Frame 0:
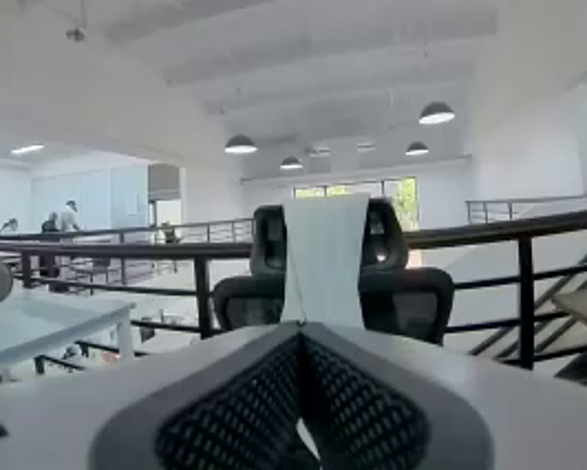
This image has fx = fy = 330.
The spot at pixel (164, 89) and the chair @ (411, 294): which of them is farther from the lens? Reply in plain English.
The spot at pixel (164, 89) is further.
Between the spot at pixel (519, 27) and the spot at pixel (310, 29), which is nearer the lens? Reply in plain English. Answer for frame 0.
The spot at pixel (519, 27) is the nearer one.
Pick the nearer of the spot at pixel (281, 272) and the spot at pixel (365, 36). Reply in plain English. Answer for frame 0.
Closer: the spot at pixel (281, 272)
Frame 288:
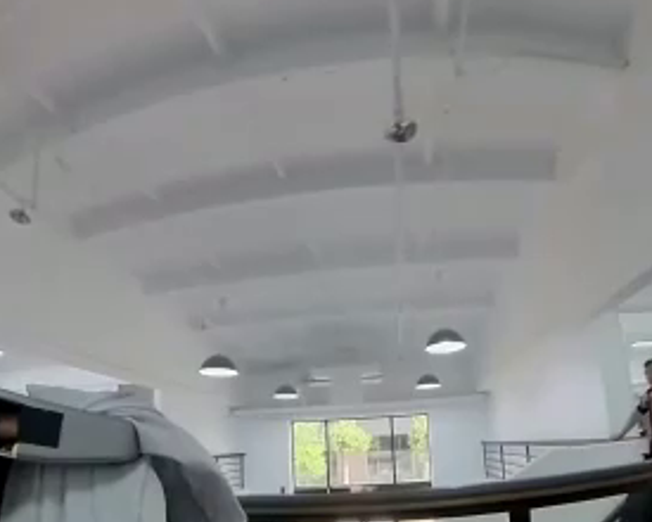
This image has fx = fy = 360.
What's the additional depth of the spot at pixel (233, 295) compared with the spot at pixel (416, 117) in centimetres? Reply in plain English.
by 248cm
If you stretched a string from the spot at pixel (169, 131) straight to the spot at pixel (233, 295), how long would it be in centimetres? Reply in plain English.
I get 293cm.
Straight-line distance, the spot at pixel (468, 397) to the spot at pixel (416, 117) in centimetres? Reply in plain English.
518cm
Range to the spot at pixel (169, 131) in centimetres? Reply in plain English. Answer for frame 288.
That's 330cm.
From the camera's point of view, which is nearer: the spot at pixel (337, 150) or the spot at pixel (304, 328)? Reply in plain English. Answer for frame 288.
The spot at pixel (337, 150) is closer.
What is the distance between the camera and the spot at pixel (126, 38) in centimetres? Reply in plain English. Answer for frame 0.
That's 382cm.
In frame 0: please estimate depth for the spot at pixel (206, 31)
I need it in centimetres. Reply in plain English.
About 405cm.
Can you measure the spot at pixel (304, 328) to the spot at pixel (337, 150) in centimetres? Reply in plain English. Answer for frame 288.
Around 381cm, point to point.
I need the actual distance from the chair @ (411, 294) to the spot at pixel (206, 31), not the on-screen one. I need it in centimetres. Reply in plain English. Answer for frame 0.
Estimated: 473cm.
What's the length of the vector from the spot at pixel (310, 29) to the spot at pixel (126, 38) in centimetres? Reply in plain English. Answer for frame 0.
264cm or so.
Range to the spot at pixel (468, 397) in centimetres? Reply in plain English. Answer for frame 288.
Roughly 610cm from the viewpoint.
